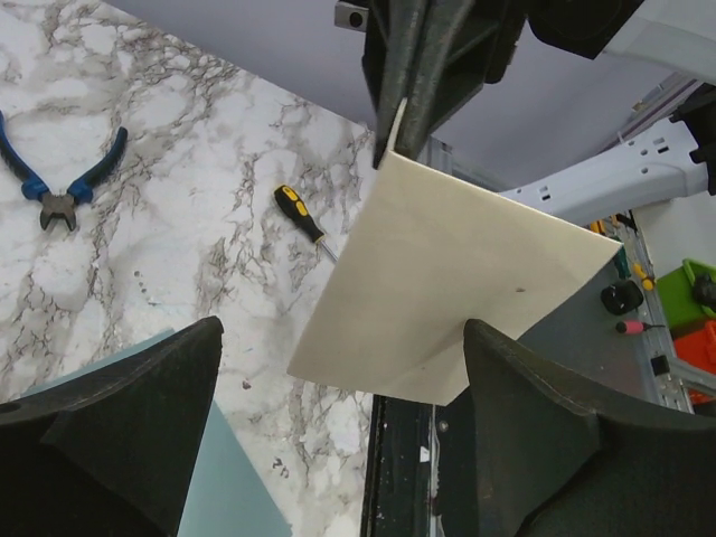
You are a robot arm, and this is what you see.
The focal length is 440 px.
* **depth to the letter seen at x=448, y=291:** 5.5 inches
* **pixel x=27, y=232 or pixel x=223, y=94 in front:** pixel x=27, y=232
* **estimated depth of pixel x=44, y=512:** 2.6 inches
* **depth at pixel x=429, y=360:** 6.5 inches
* **closer to camera (pixel x=361, y=459 vs pixel x=427, y=332):** pixel x=427, y=332
* **pixel x=340, y=87 distance to camera:** 27.2 inches
* **pixel x=340, y=87 distance from the letter seen at x=448, y=291:** 24.8 inches
